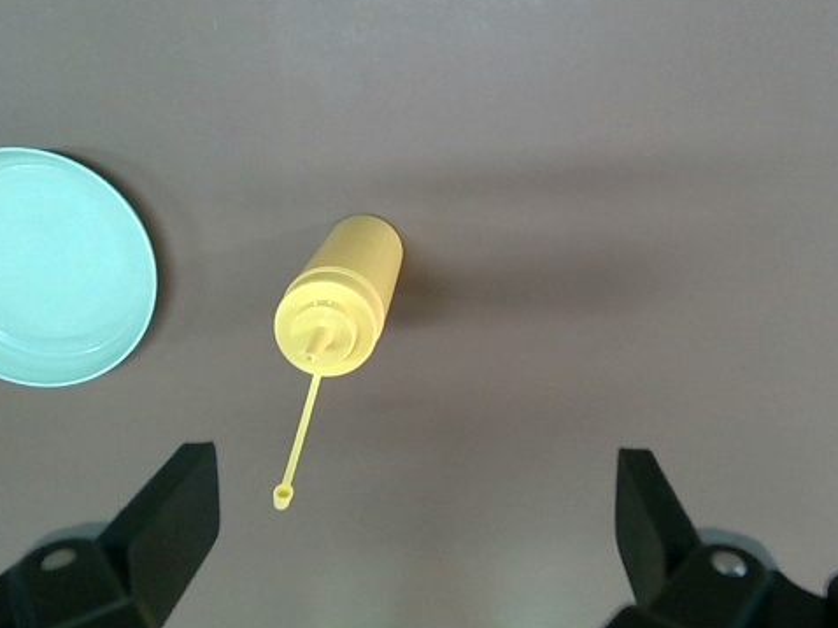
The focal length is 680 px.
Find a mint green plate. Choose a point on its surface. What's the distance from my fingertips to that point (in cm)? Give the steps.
Where the fingertips would meet: pixel (424, 462), depth ≈ 16.4 cm
Mint green plate: pixel (30, 269), depth ≈ 55.4 cm
Ahead = object depth − fingertip depth = 55.4 − 16.4 = 39.0 cm
Right of the fingertips ≈ -35.0 cm
Down from the fingertips ≈ -1.5 cm
Total distance = √(ahead² + right² + down²) = √(39.0² + (-35.0)² + (-1.5)²) = 52.4 cm
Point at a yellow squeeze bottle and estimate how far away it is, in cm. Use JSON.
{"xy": [330, 318], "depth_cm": 39.1}
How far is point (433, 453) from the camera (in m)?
0.602
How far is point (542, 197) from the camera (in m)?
0.548
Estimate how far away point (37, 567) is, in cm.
10.3
